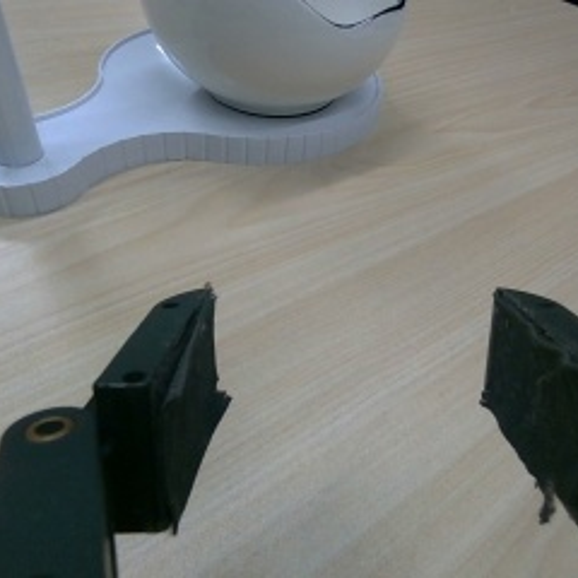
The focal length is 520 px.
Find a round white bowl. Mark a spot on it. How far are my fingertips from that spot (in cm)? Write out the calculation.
Where the fingertips would meet: at (354, 323), depth ≈ 11.4 cm
Round white bowl: at (278, 54), depth ≈ 23.0 cm
Forward = object depth - fingertip depth = 23.0 - 11.4 = 11.6 cm
Right of the fingertips ≈ -2.4 cm
Down from the fingertips ≈ -11.1 cm
Total distance = sqrt(forward^2 + right^2 + down^2) = sqrt(11.6^2 + (-2.4)^2 + (-11.1)^2) = 16.2 cm
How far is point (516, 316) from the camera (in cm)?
9.5
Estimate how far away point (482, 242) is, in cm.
24.4
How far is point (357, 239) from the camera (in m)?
0.235
